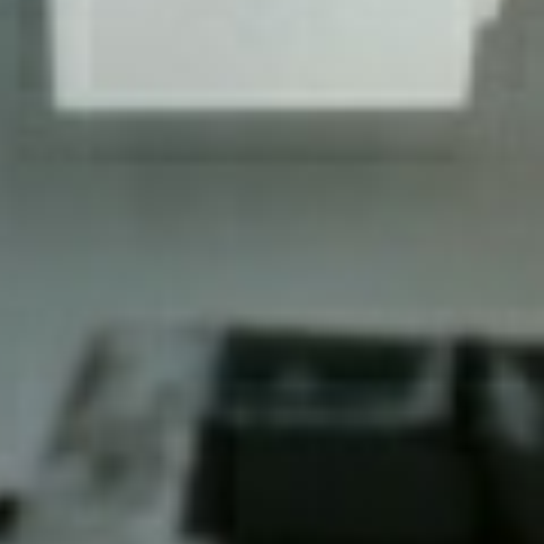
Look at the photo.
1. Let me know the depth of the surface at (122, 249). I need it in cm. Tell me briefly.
The camera is separated from the surface at (122, 249) by 18.4 centimetres.
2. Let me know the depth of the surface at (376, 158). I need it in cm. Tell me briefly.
The camera is separated from the surface at (376, 158) by 17.5 centimetres.
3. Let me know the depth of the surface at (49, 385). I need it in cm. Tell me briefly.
The camera is separated from the surface at (49, 385) by 19.5 centimetres.
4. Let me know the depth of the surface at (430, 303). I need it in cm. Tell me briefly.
The camera is separated from the surface at (430, 303) by 18.4 centimetres.
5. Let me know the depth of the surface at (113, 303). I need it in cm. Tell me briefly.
The camera is separated from the surface at (113, 303) by 18.8 centimetres.
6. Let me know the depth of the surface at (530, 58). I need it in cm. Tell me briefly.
The camera is separated from the surface at (530, 58) by 16.7 centimetres.
